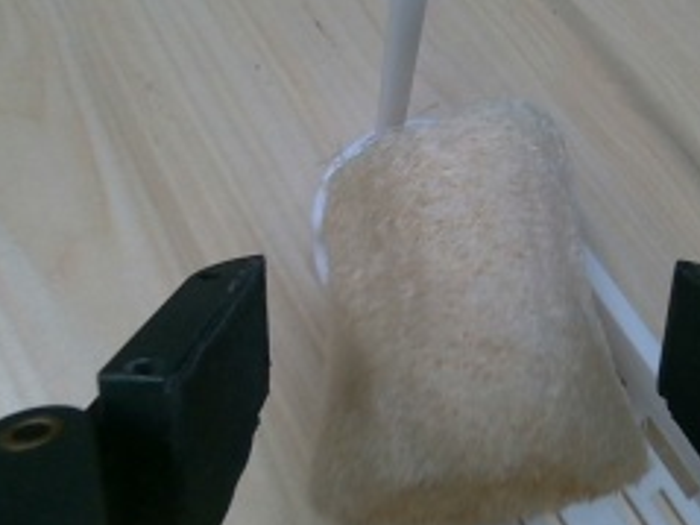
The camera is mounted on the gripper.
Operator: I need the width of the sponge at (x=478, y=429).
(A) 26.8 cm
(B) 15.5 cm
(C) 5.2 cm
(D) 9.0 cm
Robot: C
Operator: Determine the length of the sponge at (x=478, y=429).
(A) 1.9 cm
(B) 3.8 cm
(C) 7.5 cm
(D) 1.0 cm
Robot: C
